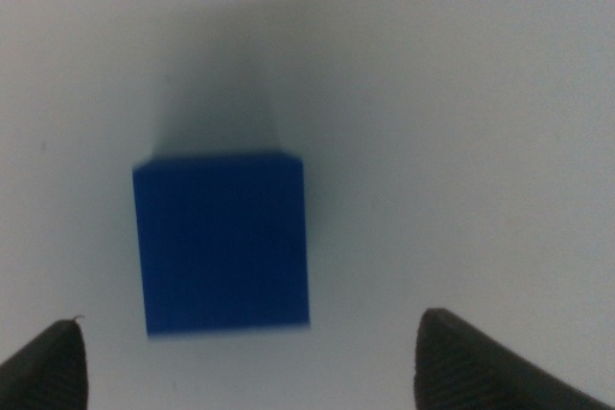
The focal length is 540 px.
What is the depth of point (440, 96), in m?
0.207
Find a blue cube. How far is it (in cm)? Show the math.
Position in the image: (222, 244)
Opposite edges: (138, 247), (306, 237)
Apparent span = sqrt((306 - 138)**2 + (247 - 237)**2) = 168 px
Actual span ~ 5.2 cm
Depth = focal length * actual span / apparent span = 540 * 5.2 / 168 = 16.7 cm
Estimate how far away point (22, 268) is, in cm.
21.3
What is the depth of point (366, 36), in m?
0.203
